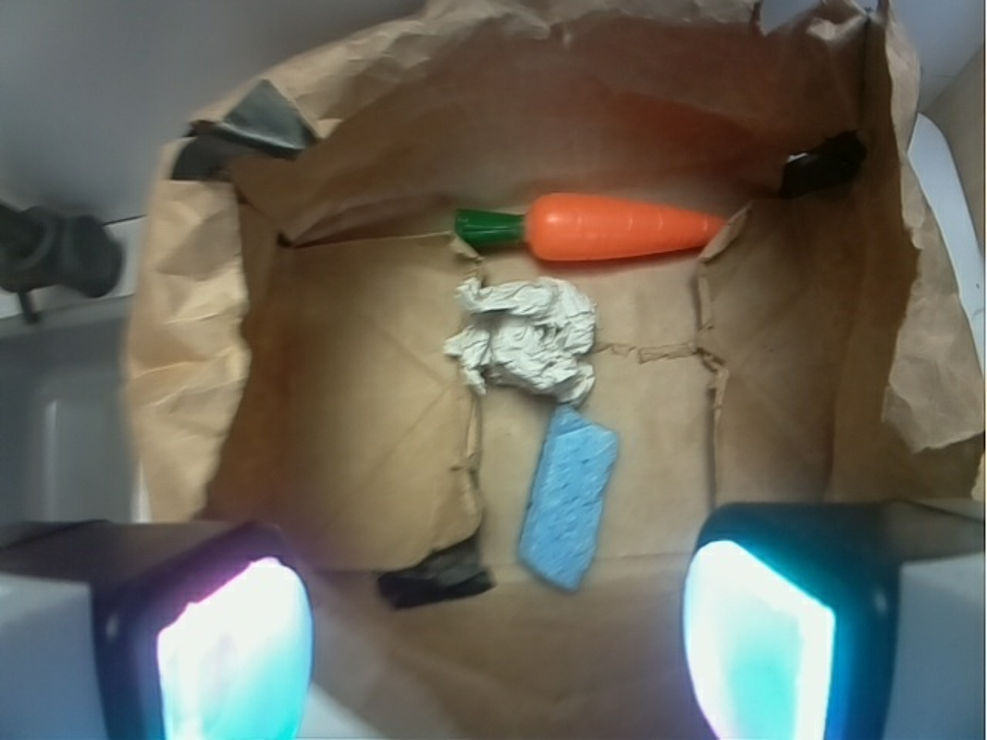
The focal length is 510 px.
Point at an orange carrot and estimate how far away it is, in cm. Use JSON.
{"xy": [566, 227], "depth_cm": 21.6}
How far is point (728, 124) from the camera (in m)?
0.193
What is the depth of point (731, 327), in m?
0.220
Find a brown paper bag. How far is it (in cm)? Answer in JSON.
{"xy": [793, 363], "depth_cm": 21.5}
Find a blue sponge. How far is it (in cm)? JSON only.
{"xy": [577, 461], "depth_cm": 20.6}
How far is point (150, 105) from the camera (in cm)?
21.0
